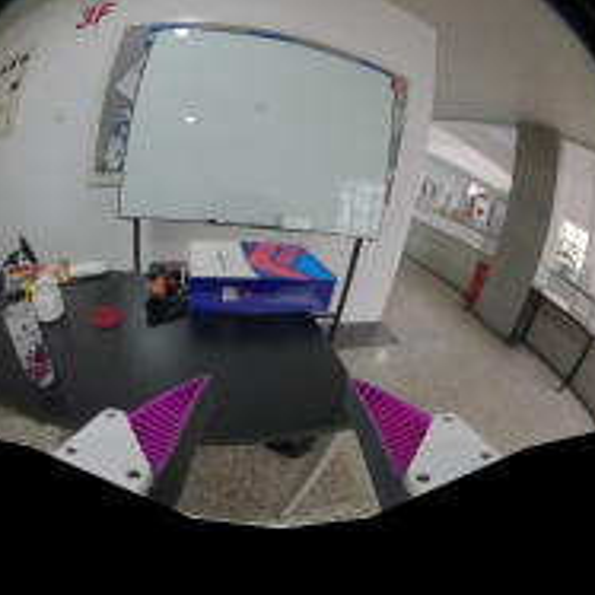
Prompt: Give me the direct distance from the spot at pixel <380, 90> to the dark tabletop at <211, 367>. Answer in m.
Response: Roughly 1.414 m

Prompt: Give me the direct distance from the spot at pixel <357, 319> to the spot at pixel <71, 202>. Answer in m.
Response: Roughly 2.281 m

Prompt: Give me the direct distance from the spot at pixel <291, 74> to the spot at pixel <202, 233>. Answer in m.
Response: Roughly 0.986 m

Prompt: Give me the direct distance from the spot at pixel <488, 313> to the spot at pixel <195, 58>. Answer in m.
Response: Roughly 3.758 m

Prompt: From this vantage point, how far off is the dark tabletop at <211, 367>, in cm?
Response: Roughly 52.7 cm

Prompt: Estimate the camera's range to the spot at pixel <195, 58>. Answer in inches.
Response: Roughly 30.3 in

